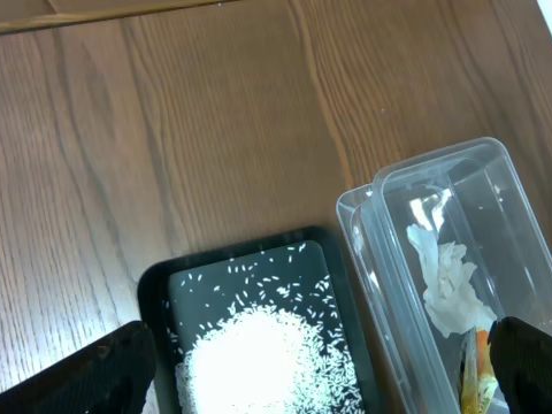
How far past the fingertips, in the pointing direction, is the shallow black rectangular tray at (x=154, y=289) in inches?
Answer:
8.6 in.
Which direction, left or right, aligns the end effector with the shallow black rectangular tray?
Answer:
Left.
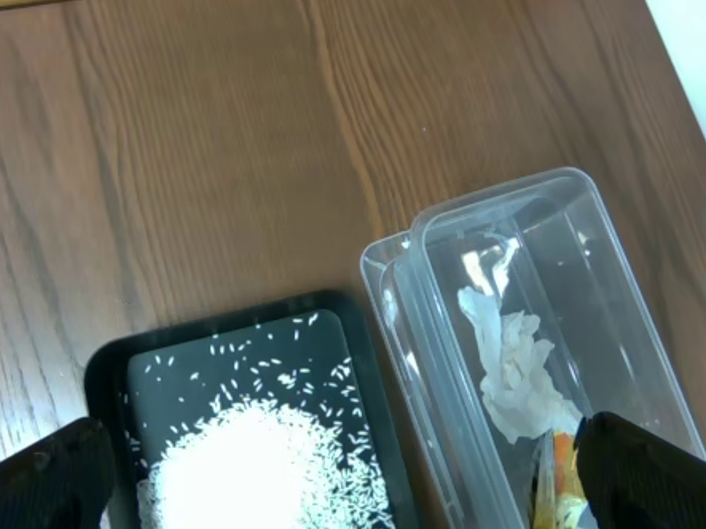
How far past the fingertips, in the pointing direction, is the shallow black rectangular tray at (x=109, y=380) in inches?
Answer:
8.5 in.
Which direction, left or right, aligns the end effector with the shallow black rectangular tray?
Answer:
Left.
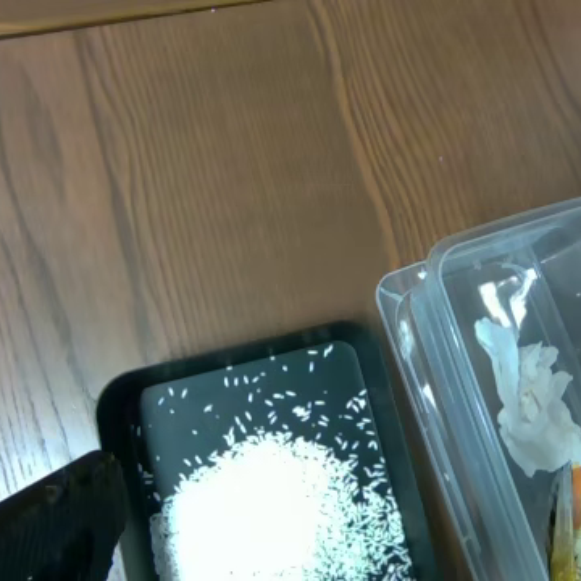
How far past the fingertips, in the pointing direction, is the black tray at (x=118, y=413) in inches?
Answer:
8.3 in.
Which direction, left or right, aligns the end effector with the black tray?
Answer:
Left.
